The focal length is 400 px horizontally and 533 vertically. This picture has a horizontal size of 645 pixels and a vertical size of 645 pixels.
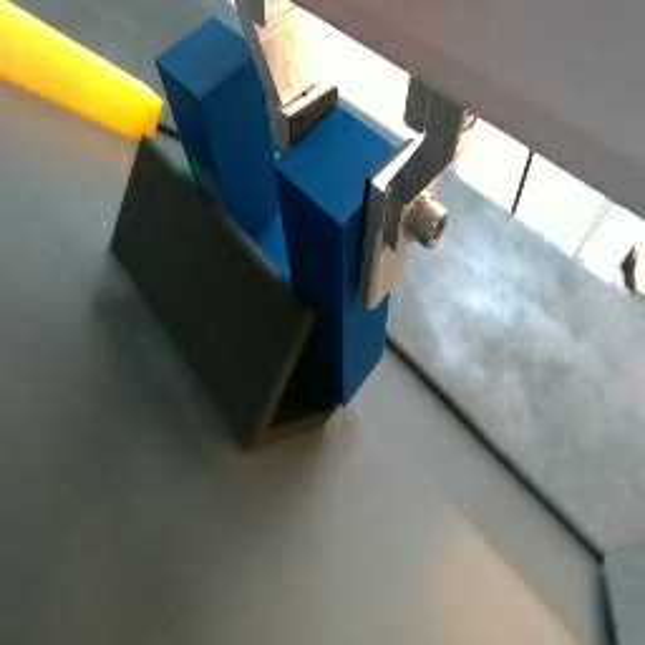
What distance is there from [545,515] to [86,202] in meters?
0.34

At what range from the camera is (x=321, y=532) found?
142 mm

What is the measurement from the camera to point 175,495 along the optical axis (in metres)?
0.12

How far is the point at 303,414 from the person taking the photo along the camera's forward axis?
0.587ft

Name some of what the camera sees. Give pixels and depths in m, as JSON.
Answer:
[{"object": "block", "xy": [217, 293], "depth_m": 0.160}]

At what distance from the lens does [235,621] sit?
0.330ft

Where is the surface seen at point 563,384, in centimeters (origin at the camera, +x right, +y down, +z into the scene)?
(21.3, 3.8, 33.6)

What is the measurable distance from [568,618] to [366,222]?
0.626 ft

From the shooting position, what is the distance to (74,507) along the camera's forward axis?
9.8cm

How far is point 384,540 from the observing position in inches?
6.27

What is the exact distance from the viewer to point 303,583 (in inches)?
4.79

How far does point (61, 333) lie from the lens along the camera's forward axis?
0.457ft

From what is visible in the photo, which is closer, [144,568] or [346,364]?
[144,568]

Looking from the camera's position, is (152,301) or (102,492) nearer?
(102,492)

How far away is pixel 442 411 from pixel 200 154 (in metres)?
0.24

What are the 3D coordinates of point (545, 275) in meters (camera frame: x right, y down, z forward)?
(0.230, -0.037, 0.390)

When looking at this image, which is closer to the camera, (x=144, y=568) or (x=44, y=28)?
(x=144, y=568)

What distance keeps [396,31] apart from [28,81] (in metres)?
0.36
